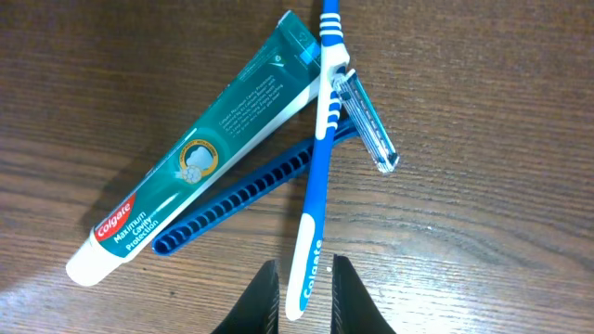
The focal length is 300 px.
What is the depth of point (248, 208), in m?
0.143
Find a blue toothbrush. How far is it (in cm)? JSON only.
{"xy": [335, 55], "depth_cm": 11.9}
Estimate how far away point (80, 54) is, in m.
0.142
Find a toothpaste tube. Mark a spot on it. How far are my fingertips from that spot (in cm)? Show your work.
Where the fingertips would meet: at (293, 276), depth: about 9.5 cm
Toothpaste tube: at (273, 88), depth: about 12.6 cm
Ahead = object depth - fingertip depth = 12.6 - 9.5 = 3.1 cm
Right of the fingertips: about -0.9 cm
Down from the fingertips: about -6.7 cm
Total distance = sqrt(ahead^2 + right^2 + down^2) = sqrt(3.1^2 + (-0.9)^2 + (-6.7)^2) = 7.4 cm
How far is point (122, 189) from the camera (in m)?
0.146
